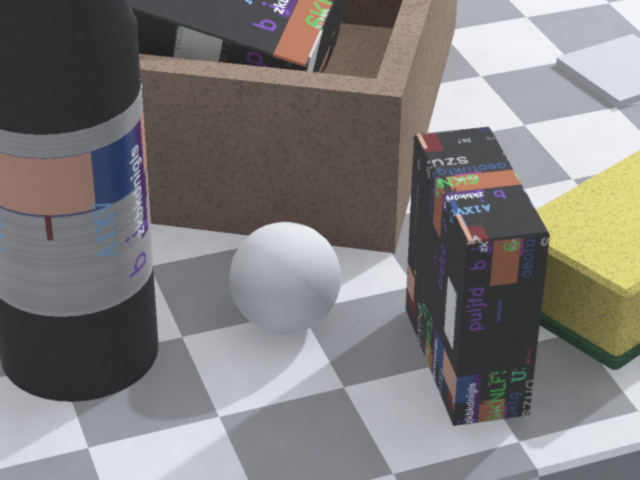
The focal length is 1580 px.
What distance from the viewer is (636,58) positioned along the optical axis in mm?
782

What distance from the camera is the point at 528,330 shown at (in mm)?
549

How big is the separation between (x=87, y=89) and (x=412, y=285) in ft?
0.532

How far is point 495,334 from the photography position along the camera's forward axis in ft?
1.796

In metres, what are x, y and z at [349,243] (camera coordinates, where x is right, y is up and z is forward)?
(0.012, -0.001, 0.657)

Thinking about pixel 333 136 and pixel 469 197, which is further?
pixel 333 136

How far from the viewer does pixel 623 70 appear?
0.772 metres

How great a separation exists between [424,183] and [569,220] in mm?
72

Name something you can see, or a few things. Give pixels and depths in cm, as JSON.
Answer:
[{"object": "ball", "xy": [285, 277], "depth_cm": 58.4}, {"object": "box", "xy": [474, 274], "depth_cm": 53.0}]

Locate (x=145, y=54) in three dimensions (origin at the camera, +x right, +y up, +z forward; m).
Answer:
(-0.072, 0.077, 0.652)

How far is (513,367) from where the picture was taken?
1.831ft

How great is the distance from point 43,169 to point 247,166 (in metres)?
0.139

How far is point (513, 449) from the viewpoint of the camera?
1.838ft

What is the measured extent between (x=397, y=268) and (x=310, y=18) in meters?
0.109

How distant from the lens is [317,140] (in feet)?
2.068

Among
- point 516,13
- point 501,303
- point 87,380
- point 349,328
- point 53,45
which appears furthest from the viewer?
point 516,13

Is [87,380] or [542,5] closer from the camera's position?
[87,380]

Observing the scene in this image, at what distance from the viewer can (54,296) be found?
0.550 metres
